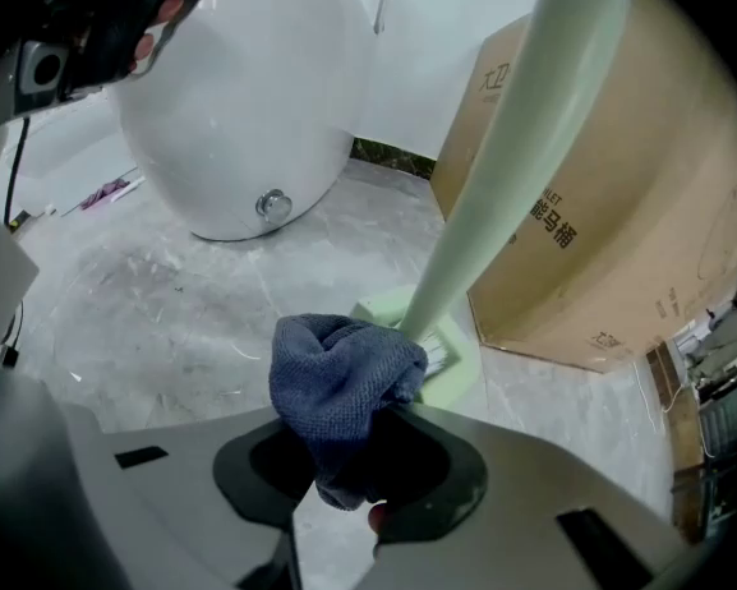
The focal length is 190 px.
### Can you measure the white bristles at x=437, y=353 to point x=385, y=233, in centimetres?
Just about 32.9 centimetres.

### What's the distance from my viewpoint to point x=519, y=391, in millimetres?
Maybe 243 millimetres.

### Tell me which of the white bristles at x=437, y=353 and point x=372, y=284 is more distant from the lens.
It's point x=372, y=284.

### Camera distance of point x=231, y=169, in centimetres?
Point x=231, y=169 sits about 19.2 centimetres away.

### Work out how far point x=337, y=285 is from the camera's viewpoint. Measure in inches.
The camera is 11.3 inches from point x=337, y=285.

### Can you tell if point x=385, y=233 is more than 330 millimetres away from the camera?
yes

